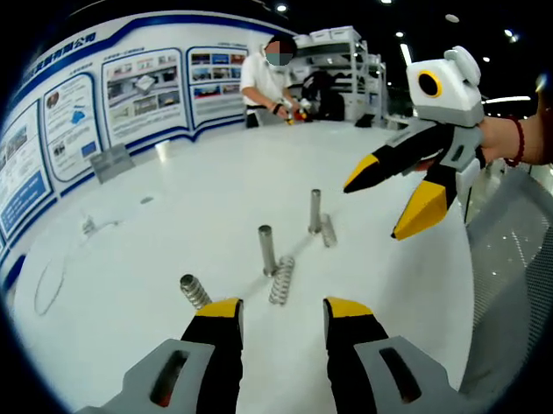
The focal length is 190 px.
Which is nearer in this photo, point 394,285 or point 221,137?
point 394,285

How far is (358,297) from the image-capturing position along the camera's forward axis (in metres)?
0.149

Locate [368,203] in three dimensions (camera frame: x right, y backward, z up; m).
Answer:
(0.156, -0.289, 0.007)

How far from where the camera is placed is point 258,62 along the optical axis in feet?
3.605

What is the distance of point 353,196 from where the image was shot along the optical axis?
12.28 inches

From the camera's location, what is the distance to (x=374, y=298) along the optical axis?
0.144 m

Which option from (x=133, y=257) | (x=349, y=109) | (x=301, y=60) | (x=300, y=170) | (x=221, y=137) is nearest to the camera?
(x=133, y=257)

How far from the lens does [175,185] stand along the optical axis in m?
0.431

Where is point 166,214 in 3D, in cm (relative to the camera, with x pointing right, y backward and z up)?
(-20.9, -30.8, -1.2)

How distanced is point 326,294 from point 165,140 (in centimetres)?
225.8

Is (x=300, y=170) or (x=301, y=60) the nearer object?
(x=300, y=170)

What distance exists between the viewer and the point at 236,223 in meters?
0.268

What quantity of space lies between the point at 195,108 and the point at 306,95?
1.416m

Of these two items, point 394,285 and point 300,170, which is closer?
point 394,285

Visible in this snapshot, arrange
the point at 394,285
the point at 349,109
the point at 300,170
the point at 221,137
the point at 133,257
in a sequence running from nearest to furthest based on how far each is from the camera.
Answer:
1. the point at 394,285
2. the point at 133,257
3. the point at 300,170
4. the point at 221,137
5. the point at 349,109

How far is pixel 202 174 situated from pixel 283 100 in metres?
1.240

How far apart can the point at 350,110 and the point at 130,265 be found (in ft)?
8.303

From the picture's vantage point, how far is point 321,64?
2.863 metres

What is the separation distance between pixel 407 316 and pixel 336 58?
4.100 m

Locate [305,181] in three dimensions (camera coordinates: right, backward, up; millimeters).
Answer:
(59, -376, 52)

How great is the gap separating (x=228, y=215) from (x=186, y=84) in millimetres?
2231

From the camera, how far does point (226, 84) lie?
2.035 meters

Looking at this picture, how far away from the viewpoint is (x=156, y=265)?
0.198 metres
